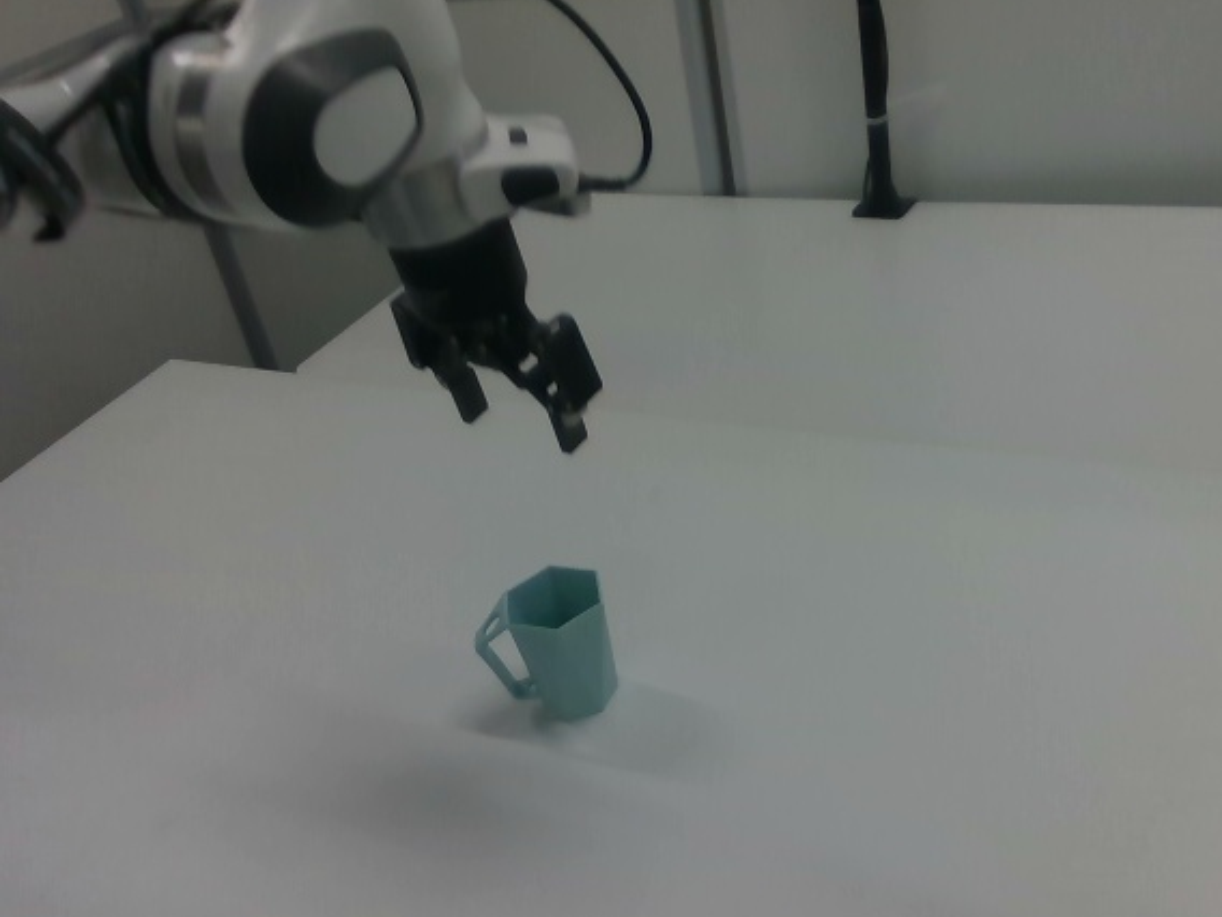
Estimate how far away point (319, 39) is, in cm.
63.2
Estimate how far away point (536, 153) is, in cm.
74.3
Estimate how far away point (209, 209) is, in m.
0.659
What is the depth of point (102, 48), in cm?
67.3
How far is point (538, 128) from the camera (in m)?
0.770
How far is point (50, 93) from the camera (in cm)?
64.1
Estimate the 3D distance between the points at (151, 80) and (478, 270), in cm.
20.3
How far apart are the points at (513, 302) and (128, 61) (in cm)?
24.5
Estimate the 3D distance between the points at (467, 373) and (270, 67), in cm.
30.8
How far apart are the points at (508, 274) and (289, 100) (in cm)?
19.9
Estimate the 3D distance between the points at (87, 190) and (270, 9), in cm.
13.4
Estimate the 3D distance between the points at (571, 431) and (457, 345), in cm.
9.1
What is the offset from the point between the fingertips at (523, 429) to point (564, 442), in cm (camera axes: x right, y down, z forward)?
3.2, 1.1, -4.0
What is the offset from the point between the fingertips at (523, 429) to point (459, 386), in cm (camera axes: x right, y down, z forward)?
-4.4, -2.9, 0.1
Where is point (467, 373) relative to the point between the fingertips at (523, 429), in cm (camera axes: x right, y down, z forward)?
-3.9, -3.9, 0.4
